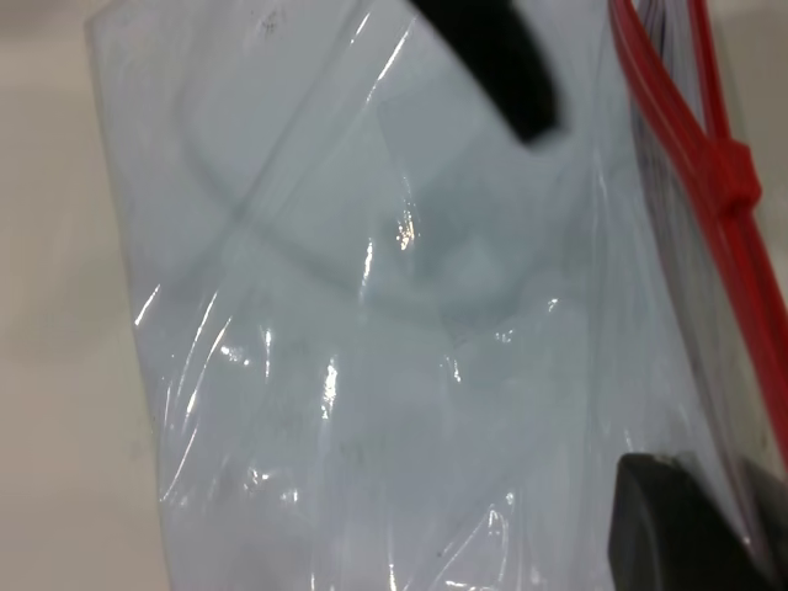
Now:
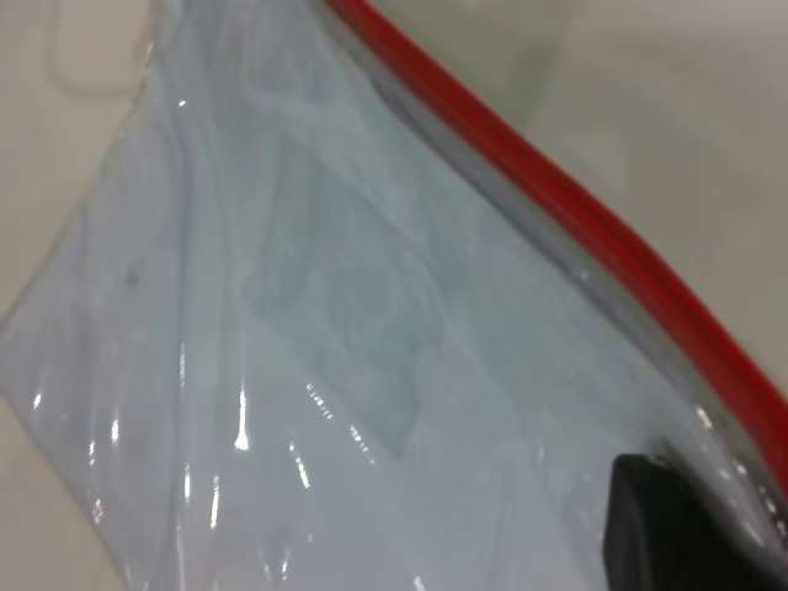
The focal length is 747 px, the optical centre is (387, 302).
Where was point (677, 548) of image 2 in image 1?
on the gripper
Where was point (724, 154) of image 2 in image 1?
out of view
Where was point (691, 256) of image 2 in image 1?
out of view
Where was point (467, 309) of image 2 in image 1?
hidden
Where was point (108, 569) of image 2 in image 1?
out of view
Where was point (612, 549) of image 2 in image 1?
on the gripper
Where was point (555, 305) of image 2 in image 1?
out of view
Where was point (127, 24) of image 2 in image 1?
out of view
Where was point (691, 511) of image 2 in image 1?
on the gripper
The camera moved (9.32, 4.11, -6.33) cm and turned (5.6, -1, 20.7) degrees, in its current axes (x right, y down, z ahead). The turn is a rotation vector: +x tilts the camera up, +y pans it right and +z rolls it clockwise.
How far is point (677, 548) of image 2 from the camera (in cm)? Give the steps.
Match in image 1: it moves with the camera, so can't triangulate
Depth by eye: about 9.5 cm
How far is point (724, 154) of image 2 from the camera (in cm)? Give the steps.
Match in image 1: out of view, so can't triangulate
Depth by eye: about 21.7 cm
